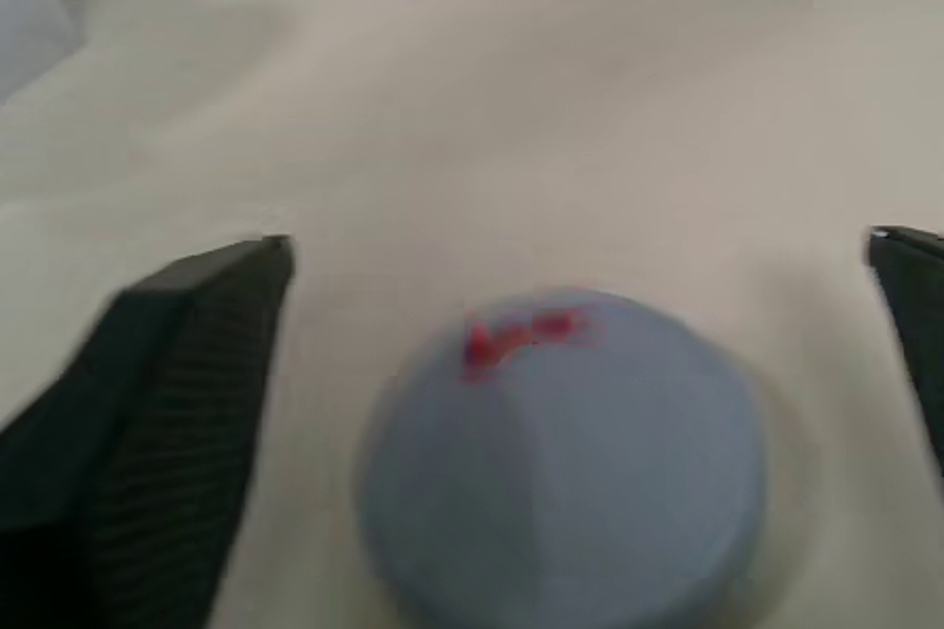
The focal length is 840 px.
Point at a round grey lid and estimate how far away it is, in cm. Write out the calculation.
Position in the image: (564, 480)
Opposite edges: (360, 461), (764, 517)
Span in pixels = √((764 - 360)² + (517 - 461)²) = 408 px
True span ≈ 4.7 cm
Depth = focal length · true span / span in pixels = 840 · 4.7 / 408 = 9.7 cm
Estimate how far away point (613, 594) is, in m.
0.085
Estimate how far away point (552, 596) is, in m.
0.085
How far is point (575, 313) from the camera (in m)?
0.111
